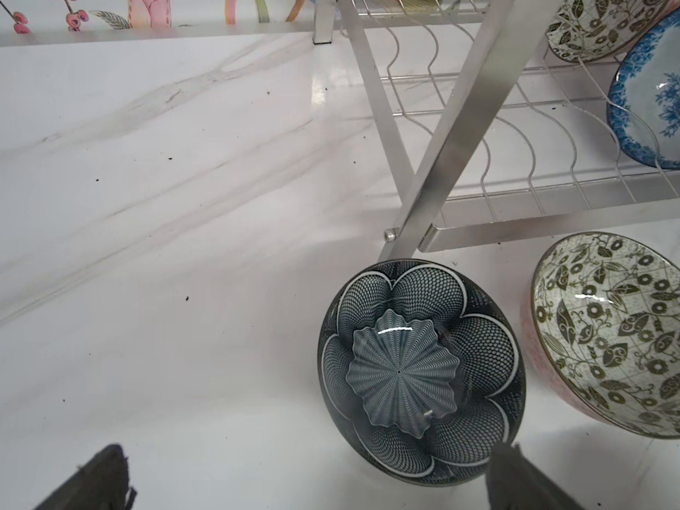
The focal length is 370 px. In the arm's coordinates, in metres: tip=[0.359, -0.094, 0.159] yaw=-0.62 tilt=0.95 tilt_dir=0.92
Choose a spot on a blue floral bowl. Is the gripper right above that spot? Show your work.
Blue floral bowl: pixel (420, 367)
Going straight down, the gripper lands at: (293, 466)
Offset right in the image ≈ 0.084 m
Offset up in the image ≈ 0.054 m
Image right, in the arm's axes = (cos(yaw), sin(yaw)) = (cos(-0.62), sin(-0.62)) = (0.814, -0.581)
Image up, in the arm's axes = (-sin(yaw), cos(yaw)) = (0.581, 0.814)
Move = offset right × image right + offset up × image up = 0.084 × (0.814, -0.581) + 0.054 × (0.581, 0.814) = (0.100, -0.005) m
Target = tip + move = (0.359, -0.094) + (0.100, -0.005) = (0.459, -0.099) m
Distance to move = √(0.100² + (-0.005)²) = 0.100 m
Lined up (within 0.02 m)? 0.100 ≥ 0.02, so no
